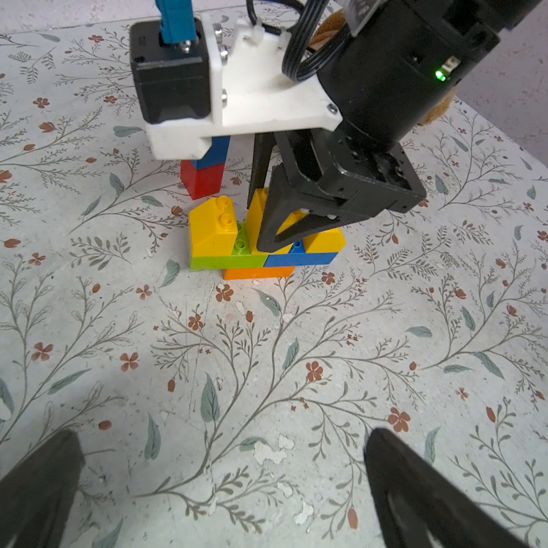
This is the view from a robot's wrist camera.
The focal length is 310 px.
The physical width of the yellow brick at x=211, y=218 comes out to 1.4in.
